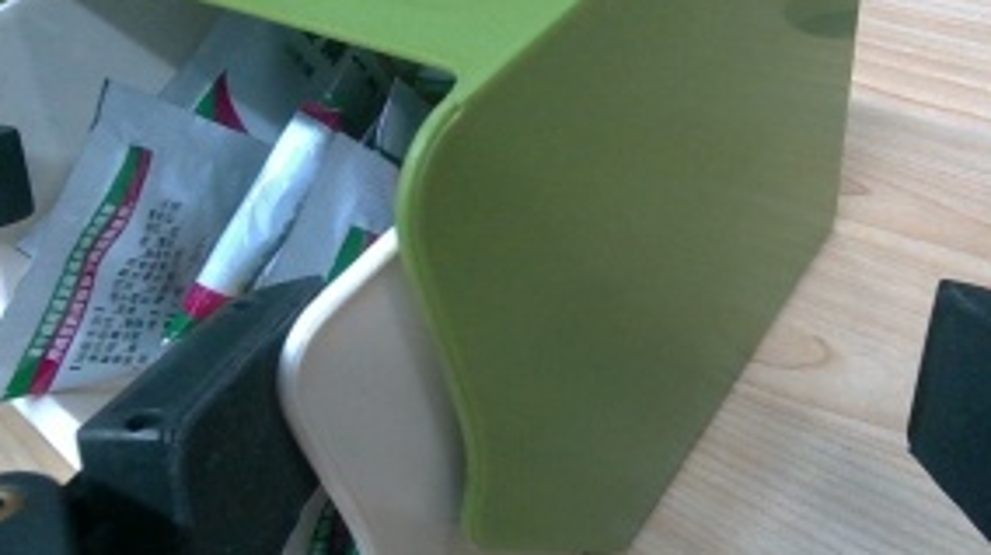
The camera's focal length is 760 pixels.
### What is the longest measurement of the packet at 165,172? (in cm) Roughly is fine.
7 cm.

